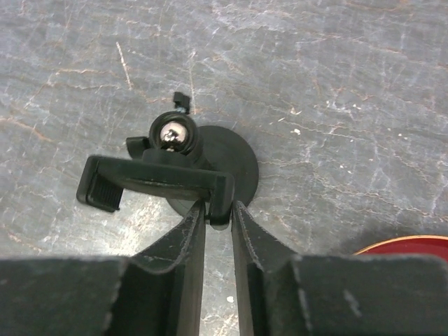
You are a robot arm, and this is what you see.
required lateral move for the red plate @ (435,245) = Right.
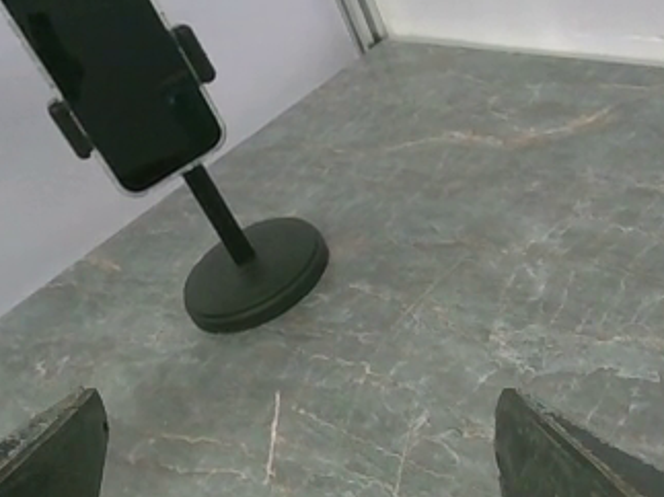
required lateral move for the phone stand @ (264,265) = Left.
